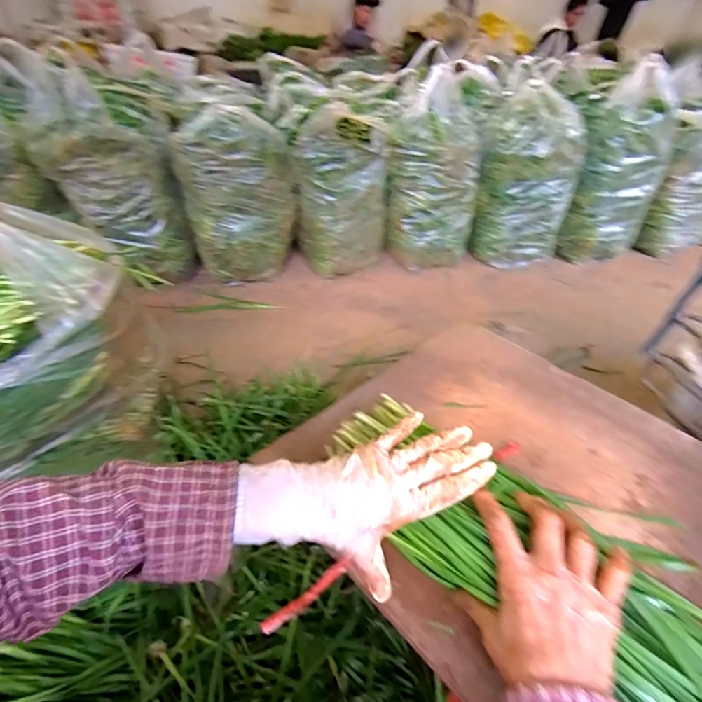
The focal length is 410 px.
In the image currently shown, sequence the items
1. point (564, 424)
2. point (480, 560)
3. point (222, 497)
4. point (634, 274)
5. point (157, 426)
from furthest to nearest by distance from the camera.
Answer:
point (634, 274) → point (157, 426) → point (564, 424) → point (480, 560) → point (222, 497)

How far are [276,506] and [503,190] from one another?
1371 mm

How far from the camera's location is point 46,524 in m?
0.267

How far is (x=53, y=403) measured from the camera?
532mm

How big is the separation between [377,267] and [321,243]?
0.778ft

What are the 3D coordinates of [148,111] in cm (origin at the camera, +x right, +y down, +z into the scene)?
(-69.3, -82.0, 141.3)

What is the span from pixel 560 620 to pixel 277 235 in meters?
1.329

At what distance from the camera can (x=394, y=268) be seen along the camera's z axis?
5.013 feet

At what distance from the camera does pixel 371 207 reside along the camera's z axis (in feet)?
4.389

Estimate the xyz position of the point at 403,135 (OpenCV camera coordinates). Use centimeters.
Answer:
(16.0, -65.2, 124.8)

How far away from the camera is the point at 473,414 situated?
1.742ft

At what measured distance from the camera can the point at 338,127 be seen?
117.0 cm

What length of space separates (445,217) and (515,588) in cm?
131.1

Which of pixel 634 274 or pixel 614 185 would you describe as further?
pixel 634 274

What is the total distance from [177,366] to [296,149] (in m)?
0.717

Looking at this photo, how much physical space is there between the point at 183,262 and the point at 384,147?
753 millimetres

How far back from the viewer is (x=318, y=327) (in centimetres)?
123.6

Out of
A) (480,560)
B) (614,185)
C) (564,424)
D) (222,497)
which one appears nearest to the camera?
(222,497)

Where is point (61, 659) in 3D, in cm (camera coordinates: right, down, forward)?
(-37.7, 40.2, 53.7)

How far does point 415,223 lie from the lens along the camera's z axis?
1.411 metres

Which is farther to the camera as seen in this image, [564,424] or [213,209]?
[213,209]

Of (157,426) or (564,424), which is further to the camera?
(157,426)

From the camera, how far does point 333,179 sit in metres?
1.259
